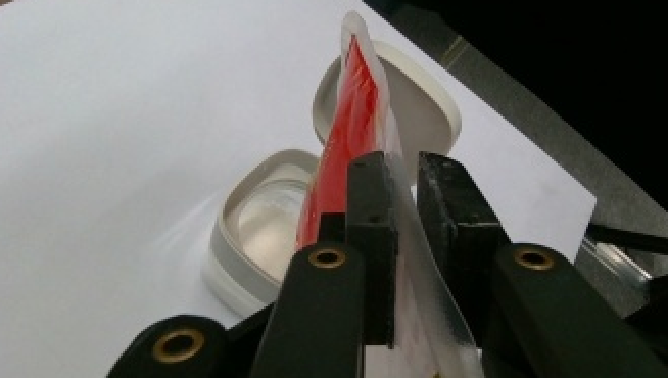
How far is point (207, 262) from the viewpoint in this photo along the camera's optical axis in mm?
311

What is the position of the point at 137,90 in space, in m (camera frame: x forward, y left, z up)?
(0.351, 0.152, 0.076)

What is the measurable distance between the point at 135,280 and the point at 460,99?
1.127ft

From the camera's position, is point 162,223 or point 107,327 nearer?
point 107,327

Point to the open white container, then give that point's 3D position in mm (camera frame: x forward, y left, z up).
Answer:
(262, 231), at (266, 42, -25)

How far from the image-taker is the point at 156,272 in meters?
0.300

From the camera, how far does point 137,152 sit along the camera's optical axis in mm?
331

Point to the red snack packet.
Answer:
(358, 113)

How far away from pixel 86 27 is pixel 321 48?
197 millimetres

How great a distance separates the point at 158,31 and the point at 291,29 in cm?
11.9

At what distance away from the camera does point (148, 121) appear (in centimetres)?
34.3

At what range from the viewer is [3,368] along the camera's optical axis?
255 millimetres

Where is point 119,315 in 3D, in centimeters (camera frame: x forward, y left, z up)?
(28.3, 13.3, -7.9)

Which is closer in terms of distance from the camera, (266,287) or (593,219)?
(266,287)

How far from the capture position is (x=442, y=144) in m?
0.213

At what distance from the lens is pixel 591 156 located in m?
1.340

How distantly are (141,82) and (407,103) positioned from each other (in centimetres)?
24.0

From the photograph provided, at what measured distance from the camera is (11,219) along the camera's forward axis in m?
0.286

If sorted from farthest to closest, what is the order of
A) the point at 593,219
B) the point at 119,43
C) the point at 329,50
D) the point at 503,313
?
the point at 593,219, the point at 329,50, the point at 119,43, the point at 503,313
